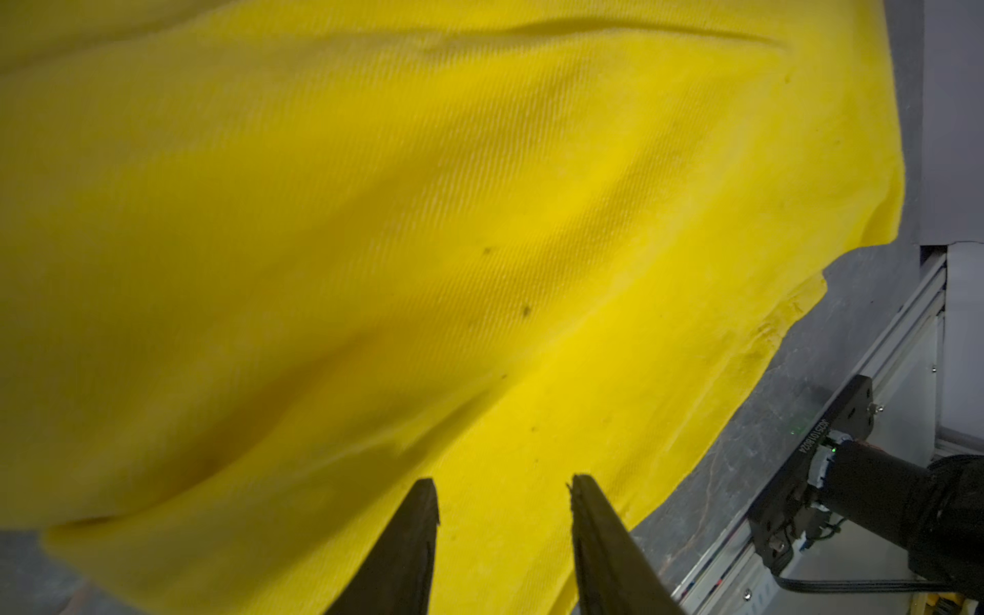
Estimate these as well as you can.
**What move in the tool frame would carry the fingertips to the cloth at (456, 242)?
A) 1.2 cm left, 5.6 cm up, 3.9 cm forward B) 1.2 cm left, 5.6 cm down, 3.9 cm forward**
A

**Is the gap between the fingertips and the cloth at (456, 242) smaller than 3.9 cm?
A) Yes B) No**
B

